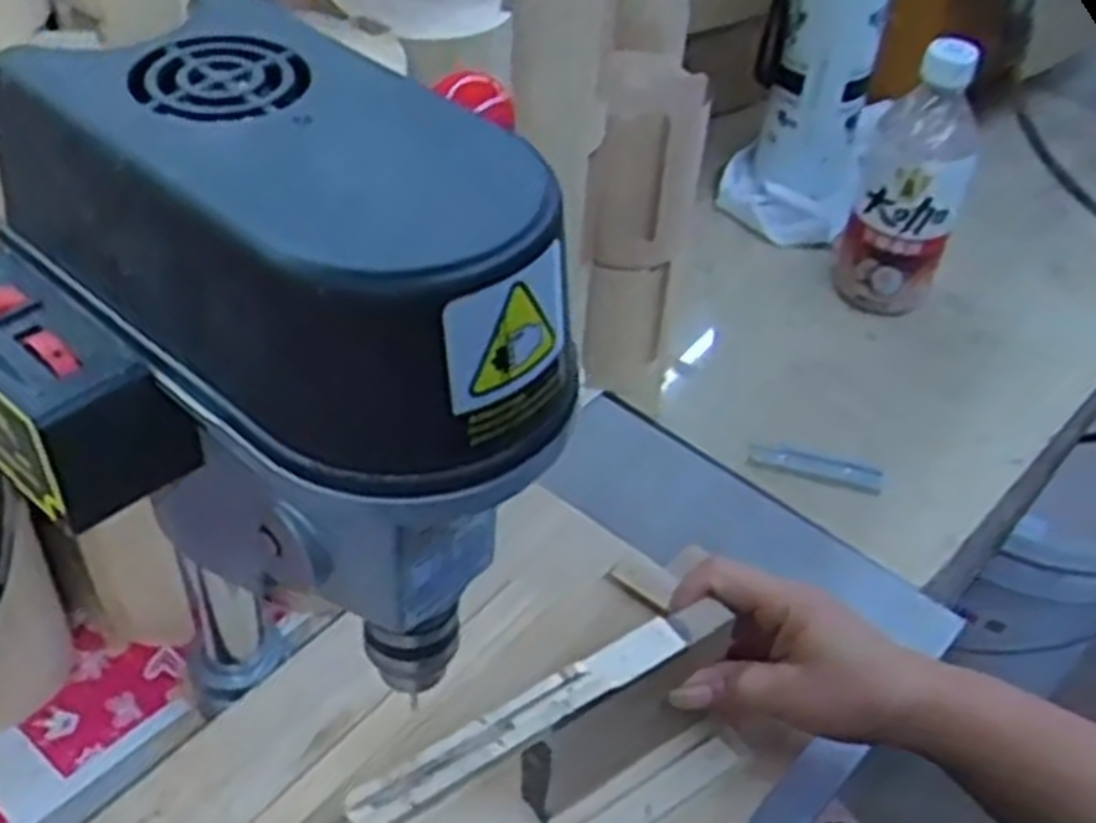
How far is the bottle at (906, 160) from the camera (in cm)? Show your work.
Endpoints: (963, 38), (867, 312)
True span ≈ 19.5 cm
Span in the image = √((963 − 867)² + (312 − 38)²) = 290 px
Focal length ≈ 1140 px
Distance from the camera = focal length × true span ÷ span in the image = 1140 × 19.5 ÷ 290 = 76.7 cm
